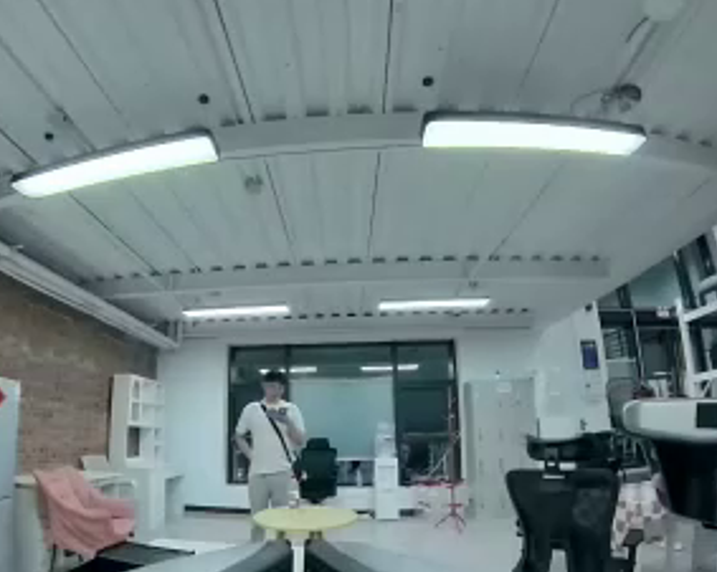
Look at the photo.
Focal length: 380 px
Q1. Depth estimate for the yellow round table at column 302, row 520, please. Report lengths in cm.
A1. Its depth is about 184.0 centimetres.

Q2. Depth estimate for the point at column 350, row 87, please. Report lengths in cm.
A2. The camera is 201.5 centimetres from the point at column 350, row 87.

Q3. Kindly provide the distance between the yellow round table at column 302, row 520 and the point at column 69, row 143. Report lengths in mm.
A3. Best guess: 2725 millimetres.

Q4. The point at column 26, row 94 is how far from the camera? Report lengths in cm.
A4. It's about 159.4 centimetres away.

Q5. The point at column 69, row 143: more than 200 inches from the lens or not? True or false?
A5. False.

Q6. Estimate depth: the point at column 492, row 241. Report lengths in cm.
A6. The depth is 377.4 centimetres.

